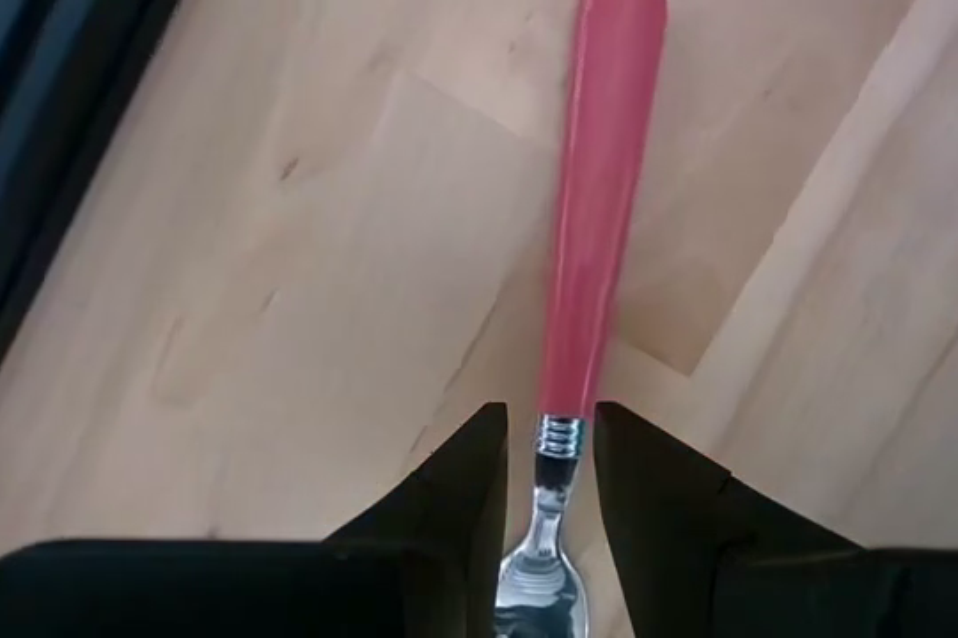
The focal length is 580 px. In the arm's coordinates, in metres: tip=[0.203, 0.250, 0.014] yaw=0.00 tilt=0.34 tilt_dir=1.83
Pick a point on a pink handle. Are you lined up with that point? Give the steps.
Pink handle: pixel (586, 167)
Going straight down, the gripper lands at: (548, 409)
Offset right in the image ≈ 0.008 m
Offset up in the image ≈ 0.053 m
Image right, in the arm's axes = (cos(yaw), sin(yaw)) = (cos(0.00), sin(0.00)) = (1.000, 0.000)
Image up, in the arm's axes = (-sin(yaw), cos(yaw)) = (0.000, 1.000)
Move = offset right × image right + offset up × image up = 0.008 × (1.000, 0.000) + 0.053 × (0.000, 1.000) = (0.008, 0.053) m
Goal = tip + move = (0.203, 0.250) + (0.008, 0.053) = (0.211, 0.303) m
Length of the move = √(0.008² + 0.053²) = 0.054 m
Lined up (within 0.02 m)? 0.054 ≥ 0.02, so no
